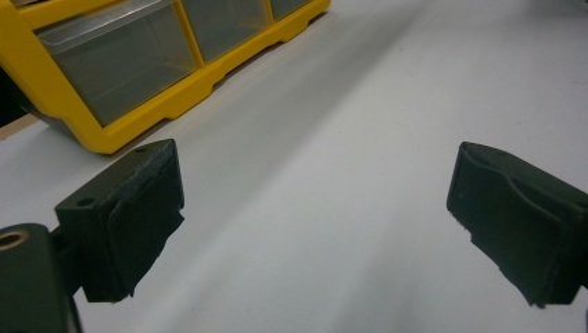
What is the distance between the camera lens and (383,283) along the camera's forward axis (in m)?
0.148

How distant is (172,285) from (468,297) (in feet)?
0.491

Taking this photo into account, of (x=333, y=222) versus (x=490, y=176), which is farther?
(x=333, y=222)

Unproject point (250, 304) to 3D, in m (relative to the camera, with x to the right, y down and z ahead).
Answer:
(-0.022, 0.069, 0.151)

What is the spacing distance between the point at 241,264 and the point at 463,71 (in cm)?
26.8

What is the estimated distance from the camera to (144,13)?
24.3cm

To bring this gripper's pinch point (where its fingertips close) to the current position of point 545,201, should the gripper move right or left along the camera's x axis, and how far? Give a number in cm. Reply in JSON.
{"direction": "right", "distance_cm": 4.3}

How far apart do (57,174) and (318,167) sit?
0.747 ft

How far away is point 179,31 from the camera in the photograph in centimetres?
28.3

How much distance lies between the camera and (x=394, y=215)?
177mm

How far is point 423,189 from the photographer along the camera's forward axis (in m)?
0.188

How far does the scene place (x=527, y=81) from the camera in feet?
0.845

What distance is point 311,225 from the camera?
181mm

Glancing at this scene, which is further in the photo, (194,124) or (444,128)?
(194,124)

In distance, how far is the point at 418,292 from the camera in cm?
14.3

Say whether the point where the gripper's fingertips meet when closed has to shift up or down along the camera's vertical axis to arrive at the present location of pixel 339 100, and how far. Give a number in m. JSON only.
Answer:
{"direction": "up", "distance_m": 0.063}

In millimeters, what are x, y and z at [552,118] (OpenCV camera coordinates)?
(189, -35, 218)

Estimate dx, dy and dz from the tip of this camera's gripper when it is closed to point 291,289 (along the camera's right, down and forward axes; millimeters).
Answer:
(-11, 60, 42)

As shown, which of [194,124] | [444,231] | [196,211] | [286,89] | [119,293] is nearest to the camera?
[119,293]

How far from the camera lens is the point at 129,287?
73 millimetres

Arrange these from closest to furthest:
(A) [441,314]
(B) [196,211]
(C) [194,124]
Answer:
(A) [441,314], (B) [196,211], (C) [194,124]

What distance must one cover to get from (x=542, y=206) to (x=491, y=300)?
0.314ft

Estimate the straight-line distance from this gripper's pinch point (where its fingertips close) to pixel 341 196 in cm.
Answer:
8.7

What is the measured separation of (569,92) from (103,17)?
1.201 feet

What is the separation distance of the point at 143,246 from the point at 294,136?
7.09 inches

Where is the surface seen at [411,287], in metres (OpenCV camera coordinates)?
(0.056, 0.058, 0.145)

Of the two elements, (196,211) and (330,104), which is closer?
(196,211)
